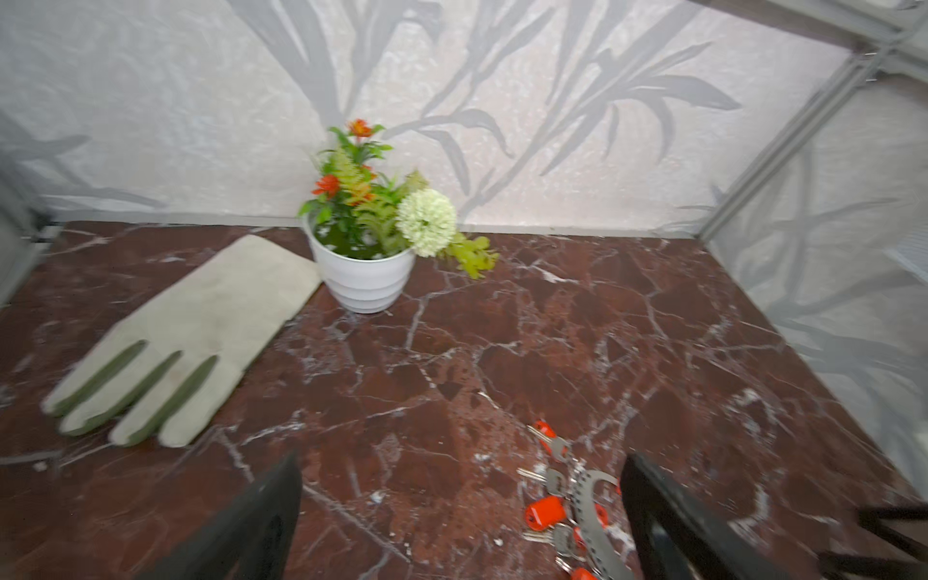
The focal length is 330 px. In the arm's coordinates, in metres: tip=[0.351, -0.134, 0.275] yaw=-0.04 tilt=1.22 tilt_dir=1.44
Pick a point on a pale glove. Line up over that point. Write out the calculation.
Pale glove: pixel (186, 341)
Spot straight below the gripper: (392, 565)
Error right in the picture ≈ -0.242 m
Error up in the picture ≈ 0.174 m
Picture right, in the arm's axes = (cos(yaw), sin(yaw)) = (cos(-0.04), sin(-0.04)) = (0.999, -0.040)
Picture up, in the arm's axes = (-sin(yaw), cos(yaw)) = (0.040, 0.999)
Move = error right × picture right + error up × picture up = -0.242 × (0.999, -0.040) + 0.174 × (0.040, 0.999) = (-0.235, 0.184) m
Goal = tip + move = (0.351, -0.134) + (-0.235, 0.184) = (0.116, 0.050) m
Distance to move = √((-0.235)² + 0.184²) = 0.298 m
Lined up already (within 0.02 m)? 0.298 ≥ 0.02, so no
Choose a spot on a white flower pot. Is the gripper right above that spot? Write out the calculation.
White flower pot: pixel (361, 281)
Spot straight below the gripper: (392, 565)
Error right in the picture ≈ -0.070 m
Error up in the picture ≈ 0.225 m
Picture right, in the arm's axes = (cos(yaw), sin(yaw)) = (cos(-0.04), sin(-0.04)) = (0.999, -0.040)
Picture up, in the arm's axes = (-sin(yaw), cos(yaw)) = (0.040, 0.999)
Move = error right × picture right + error up × picture up = -0.070 × (0.999, -0.040) + 0.225 × (0.040, 0.999) = (-0.061, 0.228) m
Goal = tip + move = (0.351, -0.134) + (-0.061, 0.228) = (0.290, 0.094) m
Distance to move = √((-0.061)² + 0.228²) = 0.236 m
Lined up (within 0.02 m)? 0.236 ≥ 0.02, so no
